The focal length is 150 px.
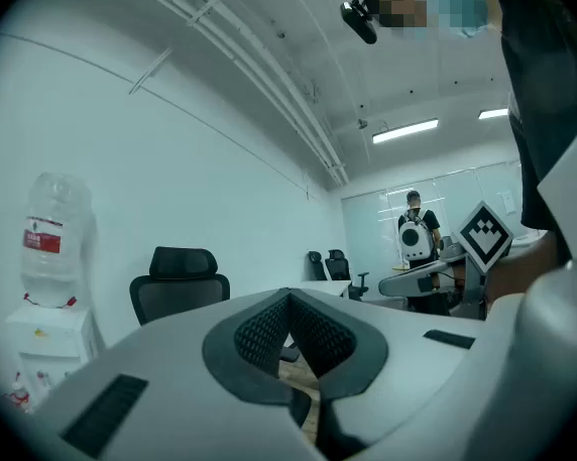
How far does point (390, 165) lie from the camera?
304.3 centimetres

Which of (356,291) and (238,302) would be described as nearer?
(238,302)

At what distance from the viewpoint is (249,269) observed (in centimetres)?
126.0

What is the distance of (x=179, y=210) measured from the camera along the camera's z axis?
32.09 inches

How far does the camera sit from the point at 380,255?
312.6 centimetres

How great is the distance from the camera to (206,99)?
0.987 meters

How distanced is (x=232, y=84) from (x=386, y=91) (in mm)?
2712

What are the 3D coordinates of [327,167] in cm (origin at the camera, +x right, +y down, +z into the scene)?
(78.7, -125.4, 285.3)

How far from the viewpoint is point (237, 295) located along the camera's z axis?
111.1cm

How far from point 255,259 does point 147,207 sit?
917 mm

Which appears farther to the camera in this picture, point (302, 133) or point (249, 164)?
point (302, 133)

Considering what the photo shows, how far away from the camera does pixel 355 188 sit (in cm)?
348.1

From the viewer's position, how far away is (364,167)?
132.63 inches

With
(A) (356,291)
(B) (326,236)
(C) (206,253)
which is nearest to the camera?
(C) (206,253)

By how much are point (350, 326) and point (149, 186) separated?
1053mm

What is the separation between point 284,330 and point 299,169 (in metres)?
2.597

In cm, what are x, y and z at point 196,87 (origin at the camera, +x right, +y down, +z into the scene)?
(-83.3, -126.2, 88.8)

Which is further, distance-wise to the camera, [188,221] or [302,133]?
[302,133]

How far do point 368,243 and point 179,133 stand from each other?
12.278 feet

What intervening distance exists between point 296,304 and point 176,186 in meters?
1.053

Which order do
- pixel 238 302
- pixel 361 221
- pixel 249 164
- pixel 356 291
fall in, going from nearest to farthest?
pixel 238 302
pixel 249 164
pixel 356 291
pixel 361 221

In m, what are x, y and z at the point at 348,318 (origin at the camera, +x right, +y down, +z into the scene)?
(0.031, 0.046, 0.071)

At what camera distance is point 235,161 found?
1.269m
